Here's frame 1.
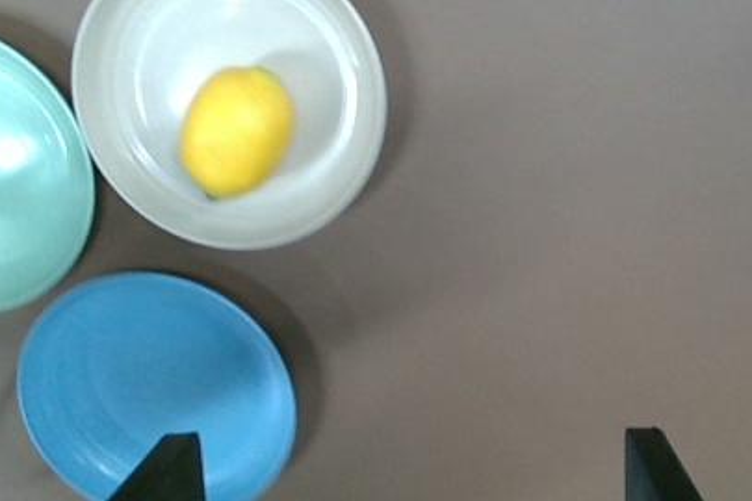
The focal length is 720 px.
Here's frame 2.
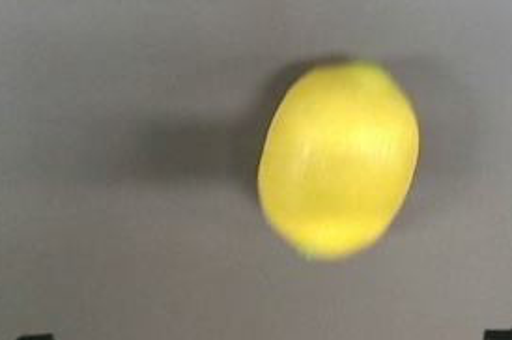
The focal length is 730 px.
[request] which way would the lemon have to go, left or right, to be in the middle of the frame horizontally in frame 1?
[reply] right
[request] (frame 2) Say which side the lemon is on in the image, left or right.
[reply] right
